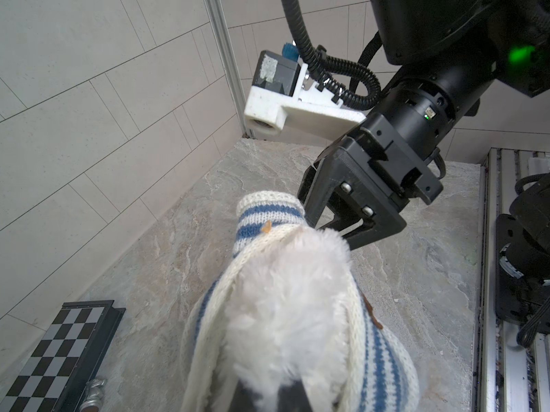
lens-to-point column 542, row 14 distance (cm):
13.5
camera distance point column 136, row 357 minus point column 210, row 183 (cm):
-32.8
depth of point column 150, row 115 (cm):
60.4
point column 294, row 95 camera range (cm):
16.8
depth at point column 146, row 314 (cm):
44.9
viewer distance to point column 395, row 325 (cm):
35.6
